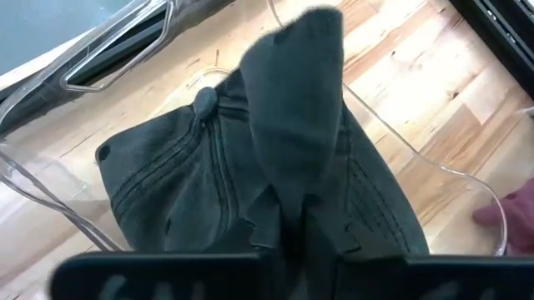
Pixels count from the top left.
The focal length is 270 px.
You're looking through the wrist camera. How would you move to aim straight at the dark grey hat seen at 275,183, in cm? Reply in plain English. 0.8 centimetres to the left and 1.2 centimetres up in the end effector's frame.
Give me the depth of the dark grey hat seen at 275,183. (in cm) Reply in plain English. Close to 9.6 centimetres.
